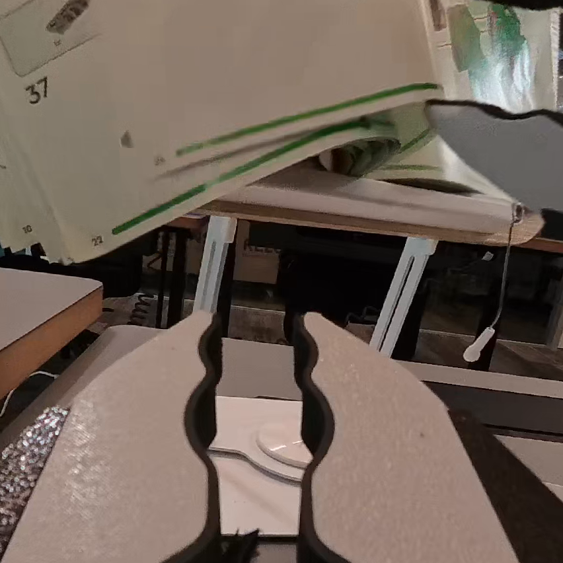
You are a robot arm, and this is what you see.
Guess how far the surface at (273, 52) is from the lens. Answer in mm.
about 193 mm
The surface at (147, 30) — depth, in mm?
about 190 mm
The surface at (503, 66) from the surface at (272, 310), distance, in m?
about 3.580 m
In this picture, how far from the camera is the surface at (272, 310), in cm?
about 390.1 cm
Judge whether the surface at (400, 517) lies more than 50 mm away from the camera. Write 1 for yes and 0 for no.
1
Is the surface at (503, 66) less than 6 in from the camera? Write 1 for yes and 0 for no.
0
